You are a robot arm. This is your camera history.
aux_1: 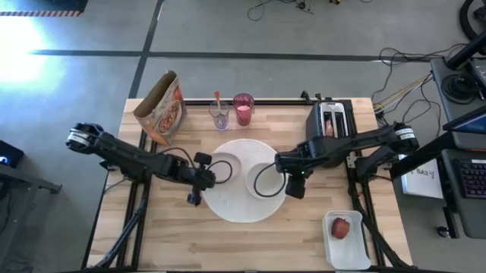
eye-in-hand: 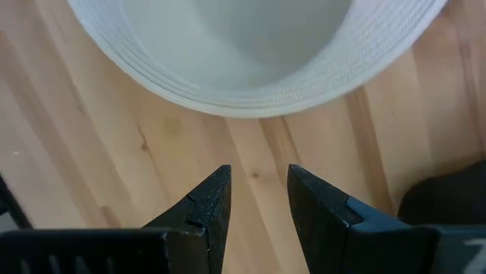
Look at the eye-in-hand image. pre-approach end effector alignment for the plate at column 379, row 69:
right by 10.8 centimetres, up by 3.6 centimetres
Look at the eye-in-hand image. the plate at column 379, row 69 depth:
21.5 centimetres
